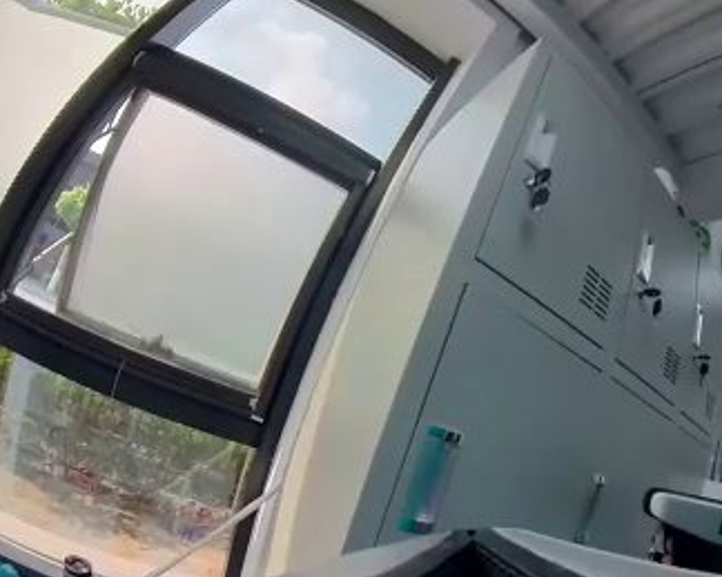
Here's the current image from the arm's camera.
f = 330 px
Input: Which is nearer to the camera, would you say: the surface at column 344, row 404 or the surface at column 518, row 270? Reply in plain English.
Output: Of the two, the surface at column 344, row 404 and the surface at column 518, row 270, the one nearest the camera is the surface at column 518, row 270.
Input: Which is nearer to the camera, would you say: the surface at column 502, row 462 or the surface at column 620, row 110? Reply in plain English.
Output: Of the two, the surface at column 502, row 462 and the surface at column 620, row 110, the one nearest the camera is the surface at column 502, row 462.
Input: Which is nearer to the camera, would you say: the surface at column 230, row 506 or the surface at column 335, row 417? Reply in plain English.
Output: Of the two, the surface at column 230, row 506 and the surface at column 335, row 417, the one nearest the camera is the surface at column 335, row 417.
